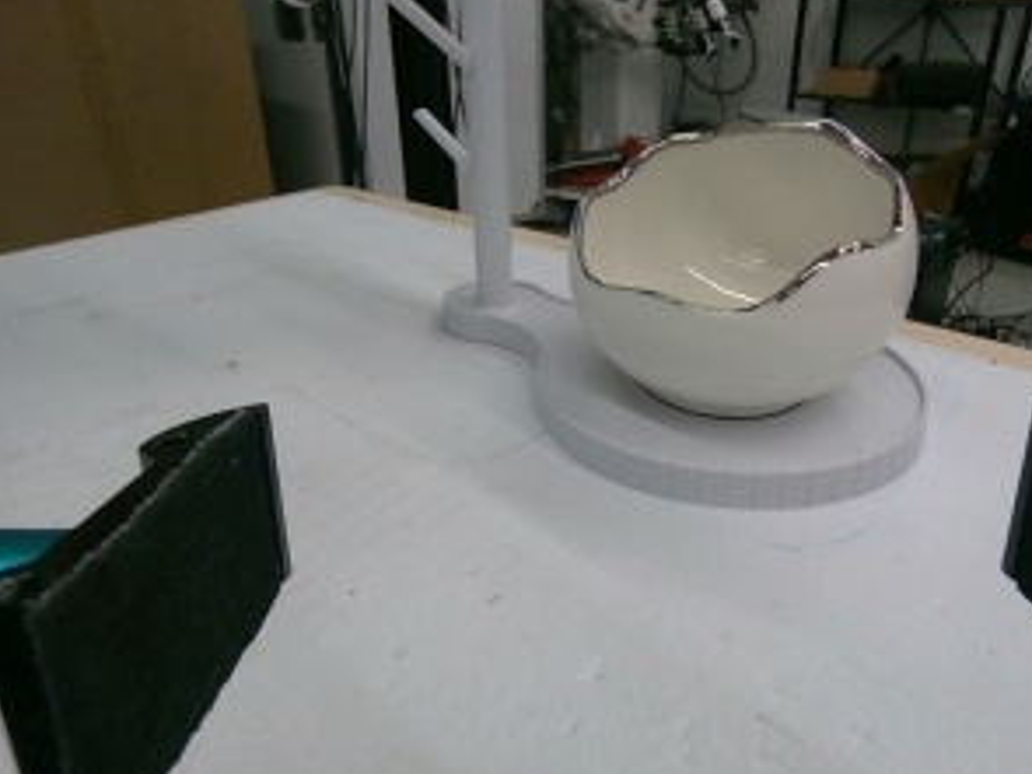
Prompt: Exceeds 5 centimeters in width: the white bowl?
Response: yes

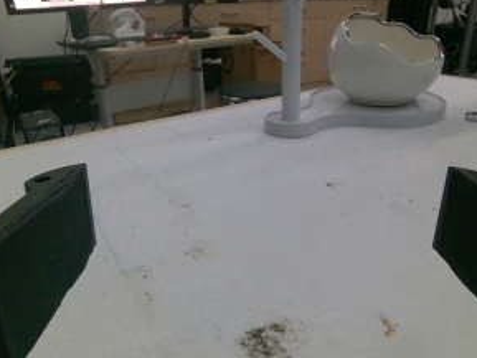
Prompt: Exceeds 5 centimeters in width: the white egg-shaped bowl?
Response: yes

